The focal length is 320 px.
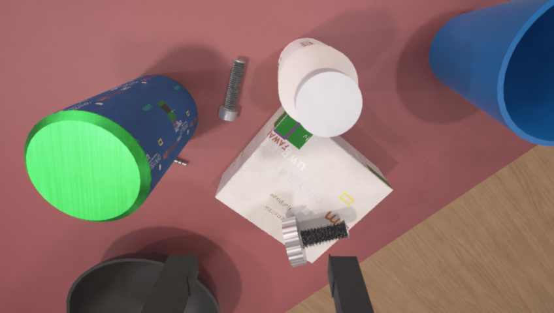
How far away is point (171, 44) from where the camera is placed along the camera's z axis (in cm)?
25.9

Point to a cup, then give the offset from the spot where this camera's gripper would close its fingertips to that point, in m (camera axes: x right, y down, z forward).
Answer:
[485, 56], offset (0.120, -0.106, 0.021)

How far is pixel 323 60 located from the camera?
0.161 meters

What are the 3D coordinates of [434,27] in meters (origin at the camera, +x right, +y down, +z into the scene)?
(0.124, -0.102, 0.254)

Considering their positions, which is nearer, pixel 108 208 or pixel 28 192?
pixel 108 208

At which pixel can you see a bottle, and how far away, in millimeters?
(320, 89), 142 millimeters

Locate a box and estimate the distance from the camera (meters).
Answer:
[300,180], 0.257 meters

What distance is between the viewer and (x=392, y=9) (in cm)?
24.9

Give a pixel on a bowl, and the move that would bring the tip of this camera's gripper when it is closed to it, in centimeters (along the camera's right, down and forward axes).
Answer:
(130,286), offset (-15.4, 9.2, 19.9)

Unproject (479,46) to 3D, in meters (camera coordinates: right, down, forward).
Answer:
(0.116, -0.063, 0.184)

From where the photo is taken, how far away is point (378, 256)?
1512 millimetres

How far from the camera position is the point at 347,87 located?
0.141 m

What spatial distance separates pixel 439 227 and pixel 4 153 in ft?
5.079

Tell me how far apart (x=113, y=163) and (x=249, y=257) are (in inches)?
8.35

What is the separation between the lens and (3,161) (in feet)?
0.982

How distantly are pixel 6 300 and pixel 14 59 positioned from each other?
281mm

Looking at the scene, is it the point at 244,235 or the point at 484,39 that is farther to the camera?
the point at 244,235

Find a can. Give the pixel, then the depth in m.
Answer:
(110, 147), 0.163 m

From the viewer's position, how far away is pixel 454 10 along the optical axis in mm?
249

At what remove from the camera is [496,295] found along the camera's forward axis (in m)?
1.608

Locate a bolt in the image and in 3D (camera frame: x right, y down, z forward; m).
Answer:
(232,92), at (-0.036, -0.052, 0.262)

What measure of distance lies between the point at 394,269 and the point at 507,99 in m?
1.493

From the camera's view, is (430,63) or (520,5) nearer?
(520,5)
